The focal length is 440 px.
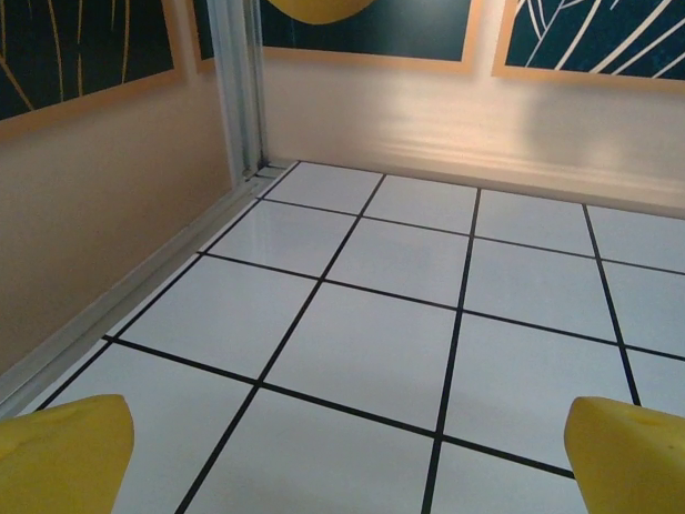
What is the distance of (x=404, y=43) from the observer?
436mm

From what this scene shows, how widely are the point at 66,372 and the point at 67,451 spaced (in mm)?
204

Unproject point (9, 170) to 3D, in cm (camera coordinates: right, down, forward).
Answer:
(-21.0, -5.4, 27.3)

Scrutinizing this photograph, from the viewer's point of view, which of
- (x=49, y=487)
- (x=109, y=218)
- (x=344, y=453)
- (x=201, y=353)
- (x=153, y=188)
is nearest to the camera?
(x=49, y=487)

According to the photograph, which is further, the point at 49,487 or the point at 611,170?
the point at 611,170

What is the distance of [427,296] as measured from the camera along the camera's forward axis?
1.000ft

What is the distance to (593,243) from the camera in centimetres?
36.7

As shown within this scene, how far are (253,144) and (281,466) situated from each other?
0.403 m

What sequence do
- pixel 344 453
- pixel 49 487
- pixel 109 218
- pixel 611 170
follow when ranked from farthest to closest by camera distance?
pixel 611 170 > pixel 109 218 > pixel 344 453 > pixel 49 487

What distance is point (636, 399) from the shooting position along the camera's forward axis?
23.6 centimetres

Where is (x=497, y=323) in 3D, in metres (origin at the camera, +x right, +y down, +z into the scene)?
(0.101, 0.043, 0.283)

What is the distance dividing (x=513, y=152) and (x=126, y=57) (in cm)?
37.0

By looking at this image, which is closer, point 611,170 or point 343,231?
point 343,231

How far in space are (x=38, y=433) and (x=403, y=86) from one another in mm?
451

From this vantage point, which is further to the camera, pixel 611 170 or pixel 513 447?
pixel 611 170

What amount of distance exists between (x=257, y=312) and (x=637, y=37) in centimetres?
39.4

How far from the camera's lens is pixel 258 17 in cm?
46.1

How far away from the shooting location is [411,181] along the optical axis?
0.462m

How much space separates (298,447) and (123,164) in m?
0.279

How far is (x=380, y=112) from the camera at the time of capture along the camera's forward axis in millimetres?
477

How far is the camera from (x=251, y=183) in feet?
1.564

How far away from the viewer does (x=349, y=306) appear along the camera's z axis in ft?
0.966

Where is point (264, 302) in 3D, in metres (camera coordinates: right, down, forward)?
(-0.053, 0.031, 0.297)
